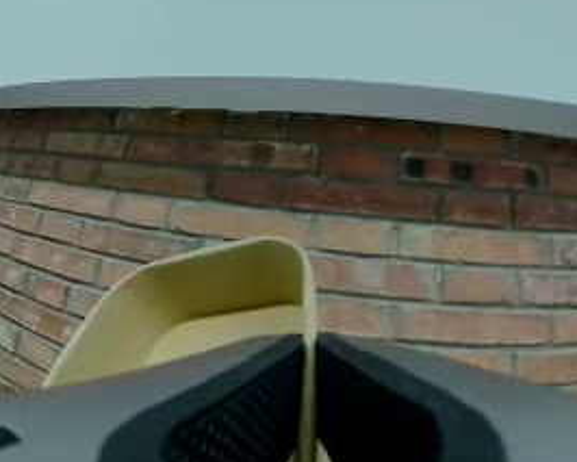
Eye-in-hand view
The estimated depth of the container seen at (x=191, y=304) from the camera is 17cm.
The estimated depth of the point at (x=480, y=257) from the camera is 43cm.
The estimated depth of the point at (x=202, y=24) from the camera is 41cm.
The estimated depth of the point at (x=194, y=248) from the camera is 50cm.
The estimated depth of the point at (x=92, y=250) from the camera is 53cm.
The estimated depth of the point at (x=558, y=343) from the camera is 38cm.
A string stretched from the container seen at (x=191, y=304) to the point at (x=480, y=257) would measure 41cm.
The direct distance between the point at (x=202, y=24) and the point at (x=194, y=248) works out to 33cm.
